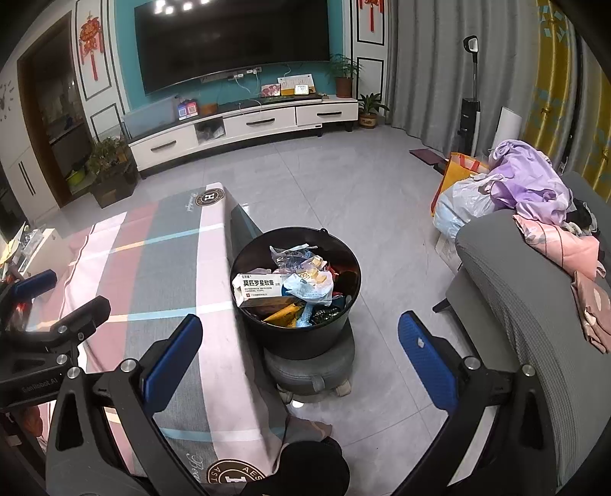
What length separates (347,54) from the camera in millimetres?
1682

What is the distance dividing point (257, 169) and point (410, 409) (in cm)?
160.5

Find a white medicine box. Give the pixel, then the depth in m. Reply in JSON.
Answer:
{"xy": [260, 286], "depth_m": 0.362}

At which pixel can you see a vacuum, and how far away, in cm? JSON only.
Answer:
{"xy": [468, 111], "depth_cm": 106.6}

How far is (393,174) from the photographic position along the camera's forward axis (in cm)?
148.3

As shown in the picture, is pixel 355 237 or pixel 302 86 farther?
pixel 302 86

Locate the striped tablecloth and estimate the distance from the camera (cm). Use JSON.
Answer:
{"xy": [160, 260], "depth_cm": 43.9}

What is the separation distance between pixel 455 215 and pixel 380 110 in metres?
2.004

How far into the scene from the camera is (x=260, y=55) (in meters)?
1.491

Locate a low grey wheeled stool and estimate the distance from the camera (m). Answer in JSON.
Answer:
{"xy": [309, 370], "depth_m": 0.438}

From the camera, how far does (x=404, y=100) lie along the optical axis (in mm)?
1948

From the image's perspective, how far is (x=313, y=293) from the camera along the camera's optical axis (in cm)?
37.1

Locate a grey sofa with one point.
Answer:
(508,290)

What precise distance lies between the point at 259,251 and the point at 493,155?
44.72 inches

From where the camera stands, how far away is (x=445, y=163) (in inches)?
57.74

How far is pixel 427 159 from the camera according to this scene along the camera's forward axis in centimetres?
164.5

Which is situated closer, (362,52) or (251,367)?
(251,367)

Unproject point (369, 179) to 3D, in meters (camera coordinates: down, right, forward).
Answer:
(-0.439, 0.428, 1.429)

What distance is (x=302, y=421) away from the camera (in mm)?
464

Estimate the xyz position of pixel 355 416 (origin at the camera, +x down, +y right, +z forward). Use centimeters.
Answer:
(50.2, 15.7, 55.7)

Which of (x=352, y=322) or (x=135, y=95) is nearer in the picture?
(x=352, y=322)

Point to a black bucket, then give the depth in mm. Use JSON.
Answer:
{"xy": [293, 340], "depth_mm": 356}

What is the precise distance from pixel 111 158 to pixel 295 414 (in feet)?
7.675
